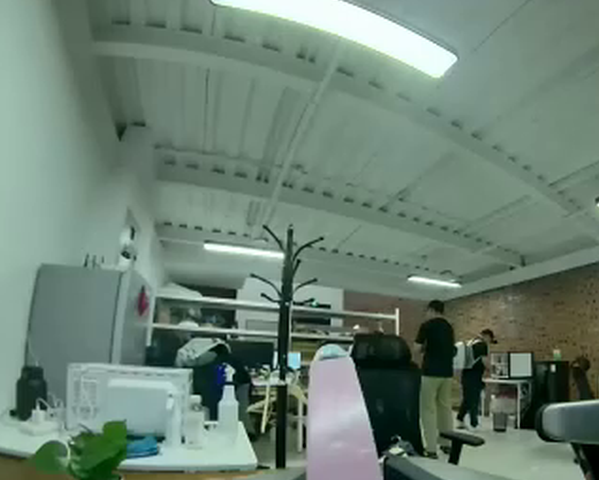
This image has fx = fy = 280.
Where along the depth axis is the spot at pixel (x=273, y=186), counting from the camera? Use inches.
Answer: 123.2 in.
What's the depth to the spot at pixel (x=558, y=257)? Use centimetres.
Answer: 354.2 cm.
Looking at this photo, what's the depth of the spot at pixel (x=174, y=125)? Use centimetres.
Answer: 239.9 cm.
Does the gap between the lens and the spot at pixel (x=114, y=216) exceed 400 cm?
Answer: Nope.
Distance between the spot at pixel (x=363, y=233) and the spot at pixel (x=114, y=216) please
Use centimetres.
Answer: 299.8 cm.
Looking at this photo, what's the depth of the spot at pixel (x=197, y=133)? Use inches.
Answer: 98.0 in.
